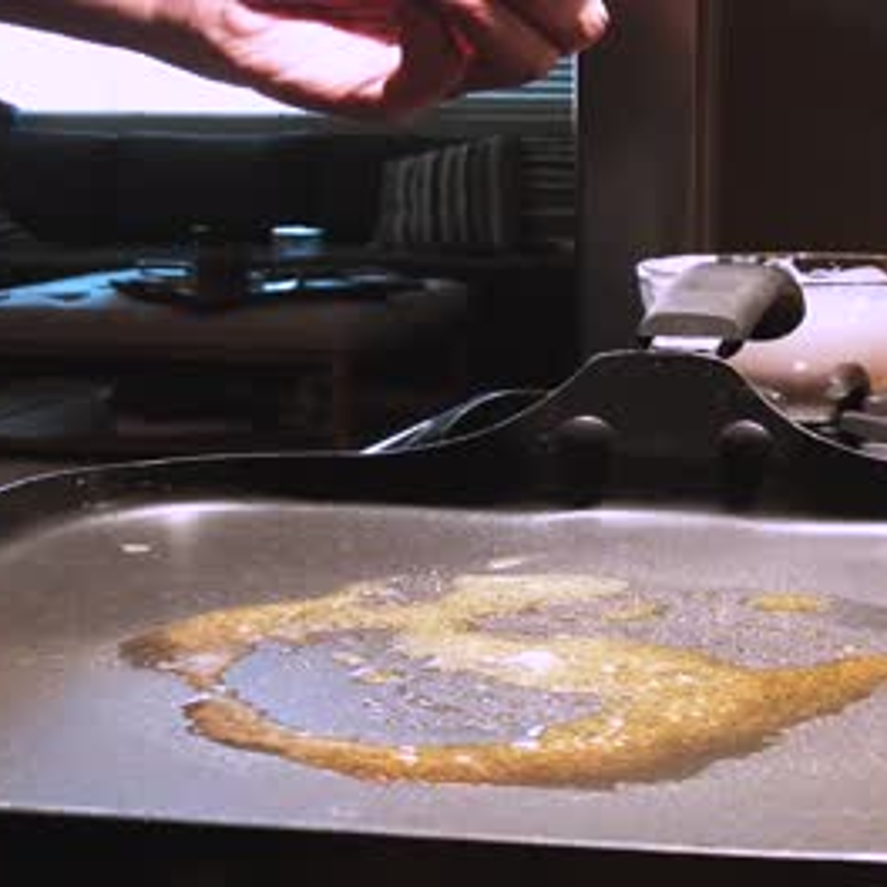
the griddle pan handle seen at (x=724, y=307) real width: 0.04 m.
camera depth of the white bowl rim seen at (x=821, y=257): 1.49 m.
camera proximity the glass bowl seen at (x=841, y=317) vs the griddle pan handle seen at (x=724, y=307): The griddle pan handle.
